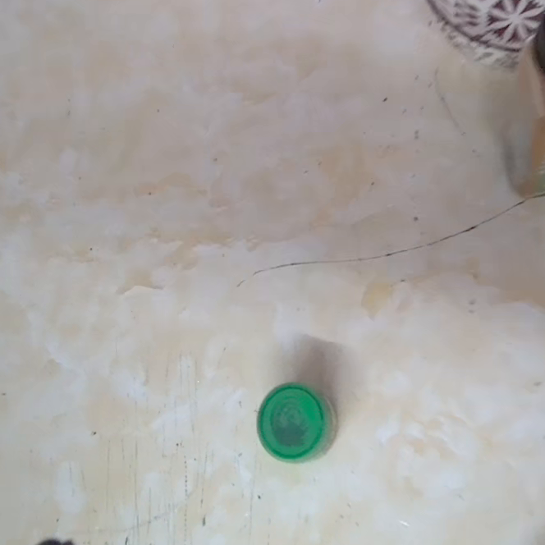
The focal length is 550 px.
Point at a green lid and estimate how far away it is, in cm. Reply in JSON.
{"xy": [292, 415], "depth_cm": 25.5}
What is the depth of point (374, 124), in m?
0.34
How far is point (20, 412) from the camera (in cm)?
31.1
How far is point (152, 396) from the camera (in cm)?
30.3
